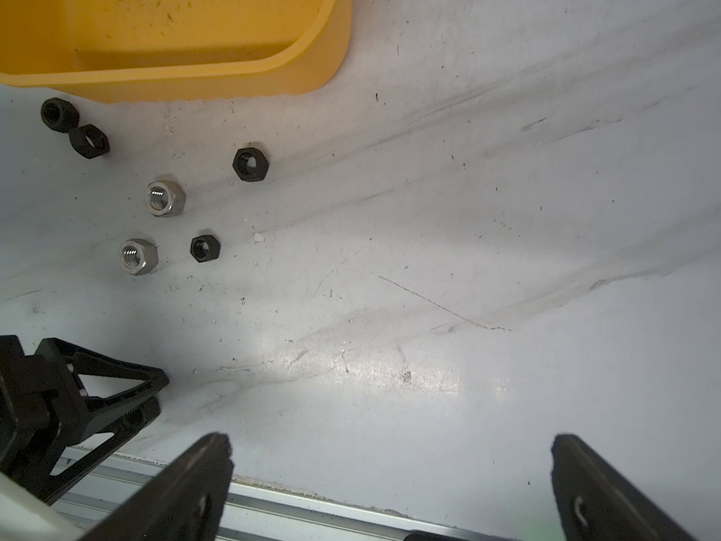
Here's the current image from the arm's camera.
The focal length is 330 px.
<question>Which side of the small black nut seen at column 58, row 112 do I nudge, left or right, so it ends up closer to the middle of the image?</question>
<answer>left</answer>
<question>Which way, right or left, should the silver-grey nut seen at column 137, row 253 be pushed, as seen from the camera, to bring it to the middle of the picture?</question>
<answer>right</answer>
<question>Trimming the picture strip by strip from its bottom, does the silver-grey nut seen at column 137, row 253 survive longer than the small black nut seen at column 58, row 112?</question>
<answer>no</answer>
